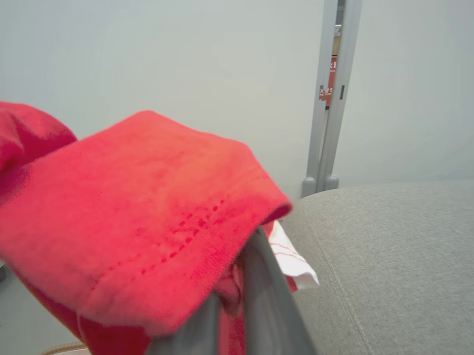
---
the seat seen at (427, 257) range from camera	306 mm
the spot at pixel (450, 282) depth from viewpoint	266 mm
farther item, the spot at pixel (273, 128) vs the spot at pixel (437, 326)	the spot at pixel (273, 128)
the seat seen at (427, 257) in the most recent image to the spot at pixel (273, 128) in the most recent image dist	456 mm
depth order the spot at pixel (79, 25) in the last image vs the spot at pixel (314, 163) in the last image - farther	the spot at pixel (314, 163) in the last image
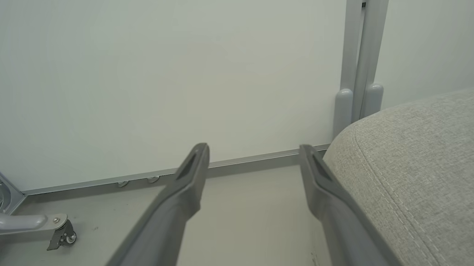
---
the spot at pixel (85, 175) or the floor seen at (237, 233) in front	the floor seen at (237, 233)
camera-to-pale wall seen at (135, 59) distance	472 mm
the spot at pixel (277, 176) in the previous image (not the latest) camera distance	750 mm
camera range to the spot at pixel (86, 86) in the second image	504 mm
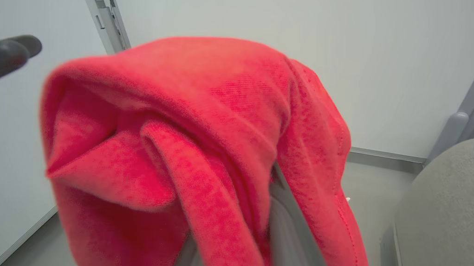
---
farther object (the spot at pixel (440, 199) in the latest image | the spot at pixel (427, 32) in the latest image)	the spot at pixel (427, 32) in the latest image
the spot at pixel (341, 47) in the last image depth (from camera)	556 mm
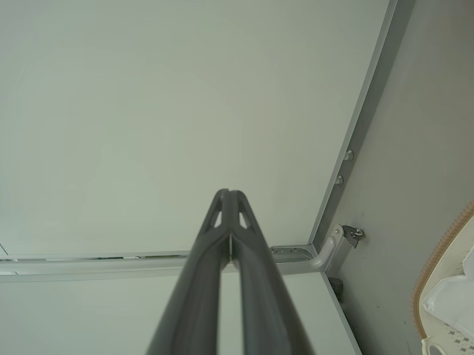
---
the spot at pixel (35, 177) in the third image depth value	534 mm
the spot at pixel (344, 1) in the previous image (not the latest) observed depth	498 mm
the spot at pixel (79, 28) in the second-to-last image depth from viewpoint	571 mm
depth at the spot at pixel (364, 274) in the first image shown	314 mm
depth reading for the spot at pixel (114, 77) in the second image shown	494 mm
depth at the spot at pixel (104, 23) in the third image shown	665 mm
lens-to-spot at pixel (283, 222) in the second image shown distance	534 mm
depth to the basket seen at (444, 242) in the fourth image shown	364 mm
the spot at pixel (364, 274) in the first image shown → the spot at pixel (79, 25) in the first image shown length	744 mm
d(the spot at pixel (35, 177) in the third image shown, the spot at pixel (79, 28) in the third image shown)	386 mm
